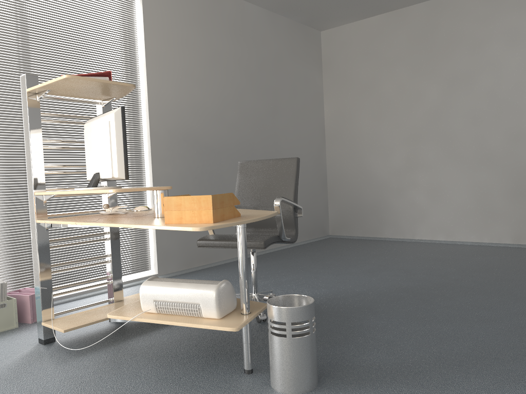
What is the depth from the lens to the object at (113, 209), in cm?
278.8
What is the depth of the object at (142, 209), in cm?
305.6
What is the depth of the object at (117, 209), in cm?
289.4
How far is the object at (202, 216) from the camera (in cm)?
204.3
